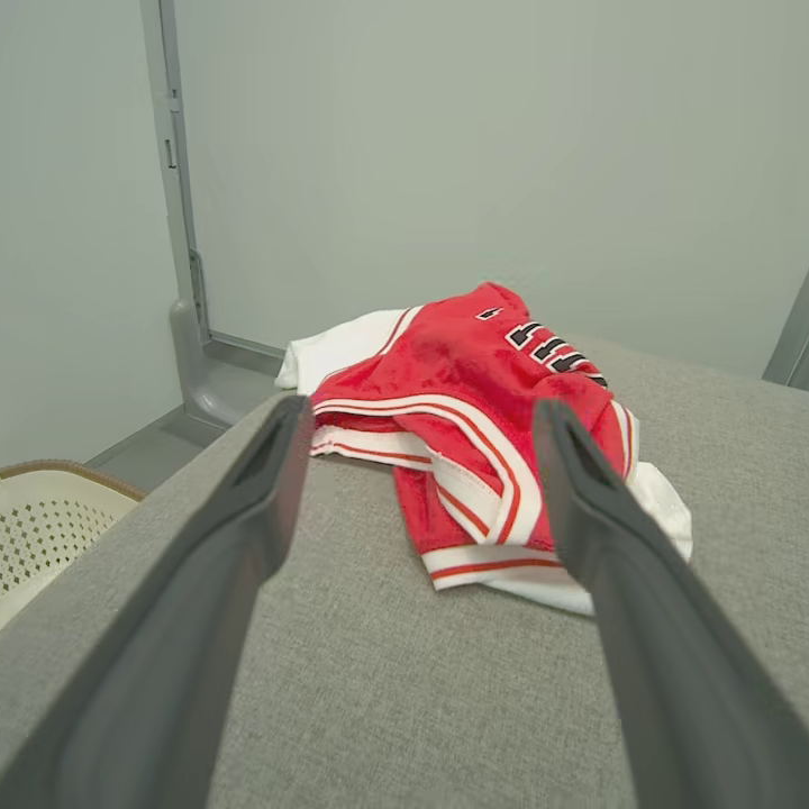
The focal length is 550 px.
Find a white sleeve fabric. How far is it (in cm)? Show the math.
Pixel: (347, 344)
Edges: (275, 383), (395, 309)
Size in the image = √((395 - 275)² + (383 - 309)²) = 141 px
Physical size ≈ 11.7 cm
Distance = focal length · physical size / size in the image = 550 · 11.7 / 141 = 45.6 cm
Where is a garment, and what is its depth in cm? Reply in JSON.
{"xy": [423, 378], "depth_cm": 34.8}
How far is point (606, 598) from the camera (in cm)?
7.5
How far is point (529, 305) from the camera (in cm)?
82.6
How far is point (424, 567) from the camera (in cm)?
26.3
